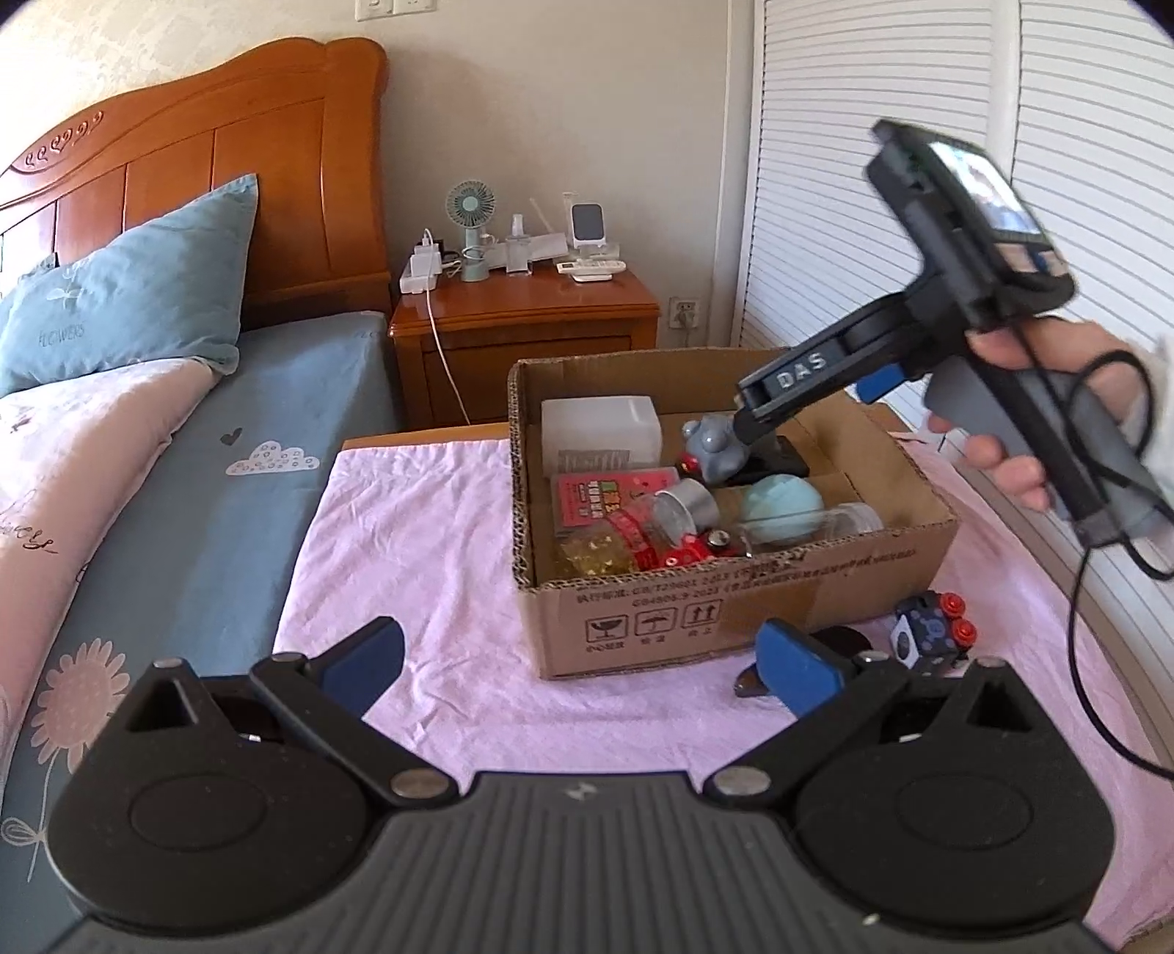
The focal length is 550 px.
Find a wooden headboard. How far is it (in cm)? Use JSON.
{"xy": [291, 114], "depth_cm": 77.3}
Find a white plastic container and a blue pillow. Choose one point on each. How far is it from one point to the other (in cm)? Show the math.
White plastic container: at (585, 432), depth ≈ 37.3 cm
Blue pillow: at (165, 289), depth ≈ 68.5 cm
Offset in the image plane ≈ 77.5 cm
Depth offset = 68.5 - 37.3 = 31.2 cm
Straight-line distance = sqrt(offset in the image plane^2 + depth offset^2) = sqrt(77.5^2 + 31.2^2) = 83.5 cm
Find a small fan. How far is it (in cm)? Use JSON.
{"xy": [470, 203], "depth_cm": 94.7}
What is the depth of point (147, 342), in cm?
67.6
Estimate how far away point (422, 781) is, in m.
0.061
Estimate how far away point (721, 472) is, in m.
0.353
